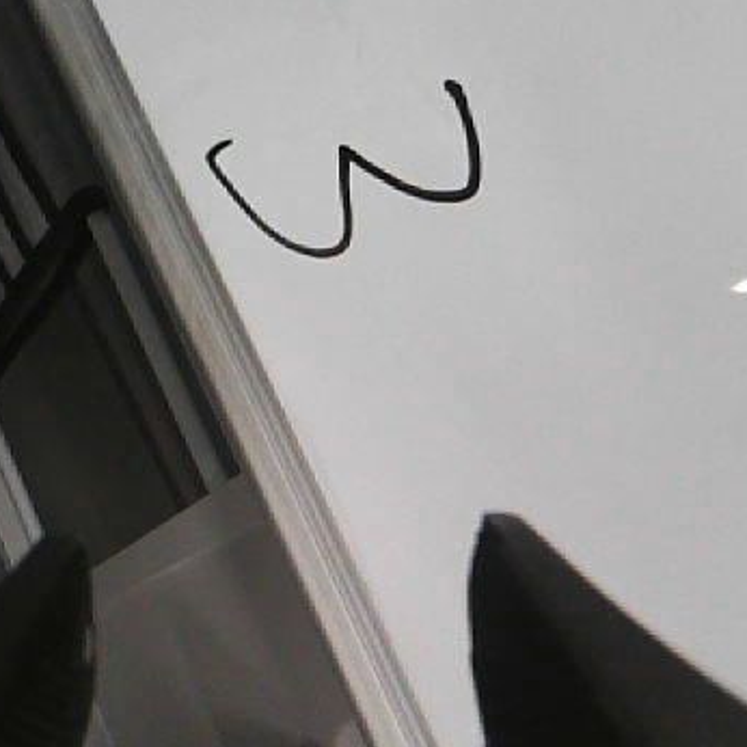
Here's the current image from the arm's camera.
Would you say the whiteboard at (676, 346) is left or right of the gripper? Right.
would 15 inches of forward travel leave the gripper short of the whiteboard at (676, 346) No.
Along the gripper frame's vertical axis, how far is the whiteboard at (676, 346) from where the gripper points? 1.4 inches down.
